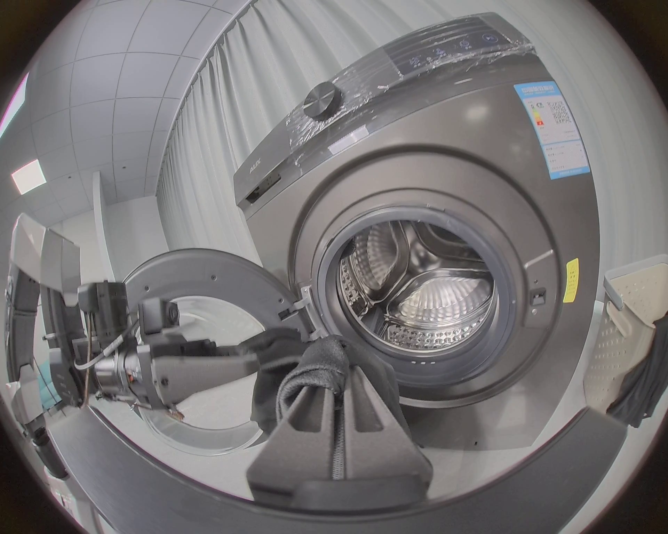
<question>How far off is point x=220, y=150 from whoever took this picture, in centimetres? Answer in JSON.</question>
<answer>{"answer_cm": 112.6}</answer>
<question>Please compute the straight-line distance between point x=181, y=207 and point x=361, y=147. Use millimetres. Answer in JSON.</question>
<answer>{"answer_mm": 2638}</answer>
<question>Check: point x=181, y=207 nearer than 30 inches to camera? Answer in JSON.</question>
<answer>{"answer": false}</answer>
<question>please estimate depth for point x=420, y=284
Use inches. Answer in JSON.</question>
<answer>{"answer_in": 20.8}</answer>
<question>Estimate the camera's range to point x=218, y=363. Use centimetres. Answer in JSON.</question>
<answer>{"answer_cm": 12.4}</answer>
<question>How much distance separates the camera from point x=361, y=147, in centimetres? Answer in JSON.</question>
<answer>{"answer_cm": 20.9}</answer>
